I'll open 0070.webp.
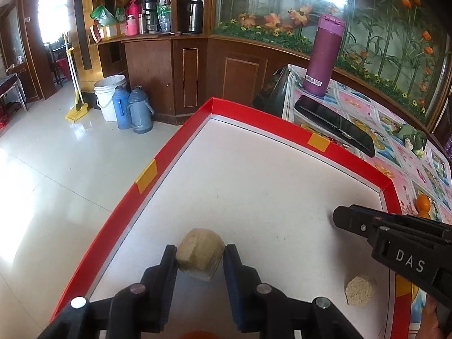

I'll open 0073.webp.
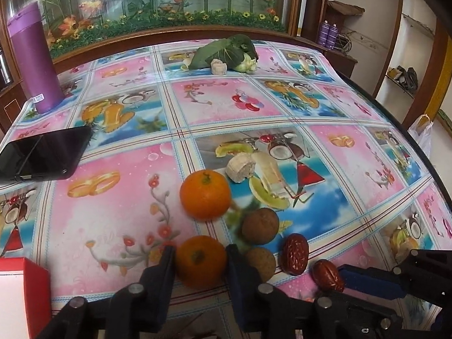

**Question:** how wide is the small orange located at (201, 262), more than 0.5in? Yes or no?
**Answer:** Yes.

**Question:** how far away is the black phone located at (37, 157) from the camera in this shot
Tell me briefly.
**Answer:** 6.7in, roughly.

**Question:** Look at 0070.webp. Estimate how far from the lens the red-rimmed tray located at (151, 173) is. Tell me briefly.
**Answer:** Roughly 5.6in from the viewpoint.

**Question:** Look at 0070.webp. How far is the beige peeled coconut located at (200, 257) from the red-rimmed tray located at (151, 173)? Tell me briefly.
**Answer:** Just about 2.8in.

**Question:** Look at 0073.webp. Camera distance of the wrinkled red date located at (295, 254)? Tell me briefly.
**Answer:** It's roughly 4.5in from the lens.

